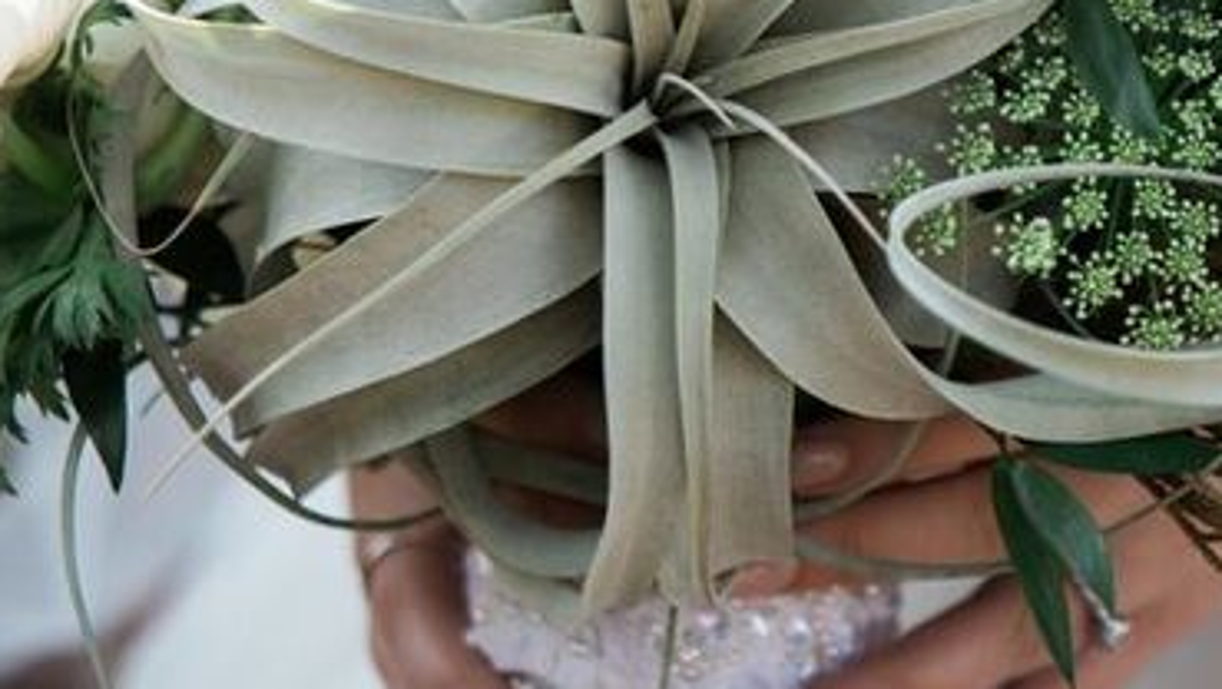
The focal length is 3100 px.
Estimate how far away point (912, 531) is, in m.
0.561
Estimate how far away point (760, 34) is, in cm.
47.8
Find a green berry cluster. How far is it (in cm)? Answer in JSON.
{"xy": [1160, 104], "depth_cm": 47.4}
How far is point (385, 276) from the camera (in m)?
0.462
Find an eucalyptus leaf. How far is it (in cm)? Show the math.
Location: (1034, 571)
Edge pixels: (995, 462), (1071, 684)
Size in pixels = √((1071 − 995)² + (684 − 462)²) = 235 px
Actual size ≈ 3.7 cm
Distance from the camera = focal length × actual size ÷ size in pixels = 3100 × 3.7 ÷ 235 = 48.8 cm
